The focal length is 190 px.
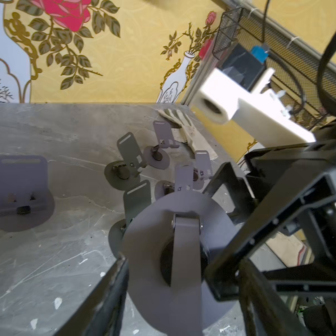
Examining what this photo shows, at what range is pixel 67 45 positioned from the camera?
460 millimetres

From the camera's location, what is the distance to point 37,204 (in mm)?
307

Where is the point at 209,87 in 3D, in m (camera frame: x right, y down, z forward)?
(0.027, -0.048, 0.116)

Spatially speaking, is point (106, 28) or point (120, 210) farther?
point (106, 28)

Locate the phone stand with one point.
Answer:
(164, 233)

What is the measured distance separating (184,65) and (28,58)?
0.508 m

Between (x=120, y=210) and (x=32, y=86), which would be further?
(x=32, y=86)

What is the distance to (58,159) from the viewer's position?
0.420m

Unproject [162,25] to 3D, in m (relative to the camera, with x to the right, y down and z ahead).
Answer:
(-0.014, -0.404, 0.557)

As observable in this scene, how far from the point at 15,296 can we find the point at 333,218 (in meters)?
0.365

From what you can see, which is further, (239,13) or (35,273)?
(239,13)

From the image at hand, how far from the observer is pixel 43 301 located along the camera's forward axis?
27.7 cm

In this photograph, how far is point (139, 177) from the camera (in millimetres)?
486

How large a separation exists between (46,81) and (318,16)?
31.14 inches

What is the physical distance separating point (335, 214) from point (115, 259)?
0.338 meters

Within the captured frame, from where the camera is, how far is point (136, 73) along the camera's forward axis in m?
0.632

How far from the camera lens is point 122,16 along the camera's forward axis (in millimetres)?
480

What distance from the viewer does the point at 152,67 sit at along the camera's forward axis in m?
0.650
